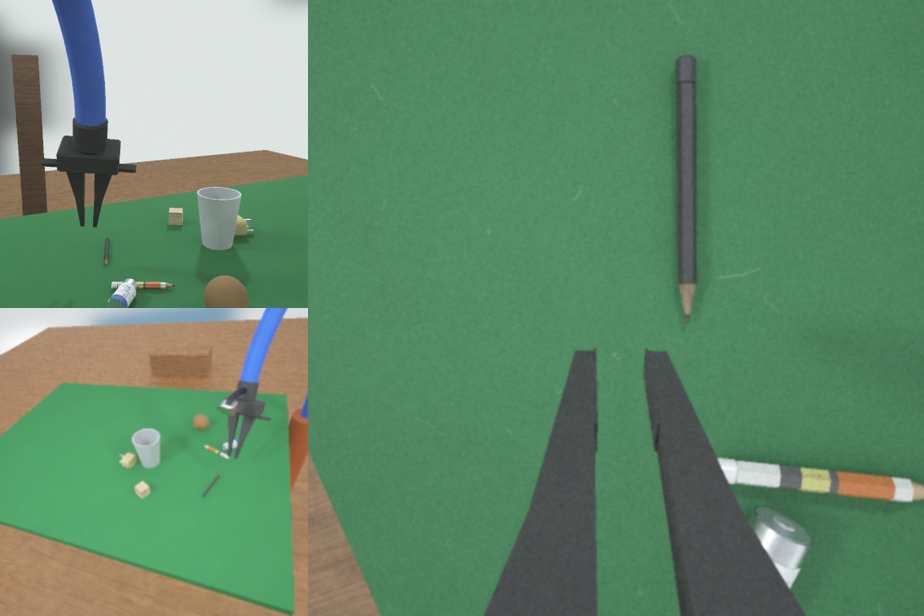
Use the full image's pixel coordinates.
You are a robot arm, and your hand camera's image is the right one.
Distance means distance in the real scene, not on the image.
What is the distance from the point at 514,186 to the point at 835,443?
174mm

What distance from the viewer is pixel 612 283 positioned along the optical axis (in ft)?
0.779

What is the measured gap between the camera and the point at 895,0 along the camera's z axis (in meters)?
0.220

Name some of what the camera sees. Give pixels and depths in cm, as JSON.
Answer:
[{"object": "pencil", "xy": [687, 179], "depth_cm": 22.4}]

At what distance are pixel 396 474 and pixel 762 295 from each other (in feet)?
0.591

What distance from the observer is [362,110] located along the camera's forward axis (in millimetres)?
232

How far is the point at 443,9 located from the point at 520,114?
0.051 metres

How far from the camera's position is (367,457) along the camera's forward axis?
0.824 ft

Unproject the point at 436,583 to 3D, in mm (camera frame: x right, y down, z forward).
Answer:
(-83, 127, 258)

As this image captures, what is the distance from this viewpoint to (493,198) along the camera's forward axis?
23.5 cm

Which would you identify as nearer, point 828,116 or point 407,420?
point 828,116

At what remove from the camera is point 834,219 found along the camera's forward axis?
23.1 cm

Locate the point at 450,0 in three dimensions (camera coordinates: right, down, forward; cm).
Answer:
(-6.7, -12.4, 22.5)

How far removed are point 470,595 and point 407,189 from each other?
0.608 feet

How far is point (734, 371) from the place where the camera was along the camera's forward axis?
24.0 cm

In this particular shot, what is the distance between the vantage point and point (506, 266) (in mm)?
238
